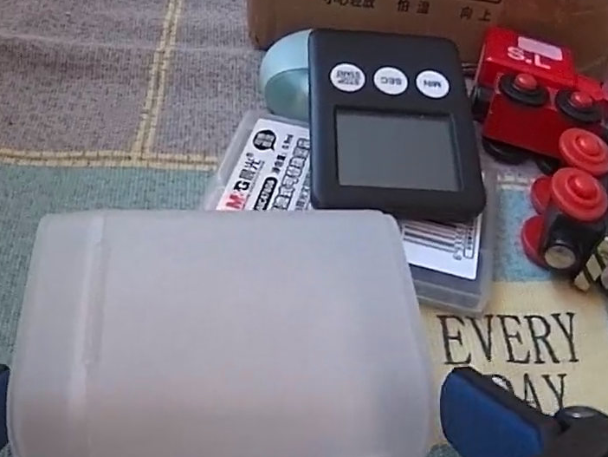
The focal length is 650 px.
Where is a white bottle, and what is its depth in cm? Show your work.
Location: (193, 354)
Edge pixels: (14, 357), (428, 352)
Size in the image = √((428 − 14)² + (357 − 352)²) = 414 px
Real size ≈ 8.0 cm
Distance = focal length × real size / size in the image = 650 × 8.0 / 414 = 12.6 cm
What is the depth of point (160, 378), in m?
0.11
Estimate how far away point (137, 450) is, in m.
0.11
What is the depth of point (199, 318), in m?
0.12
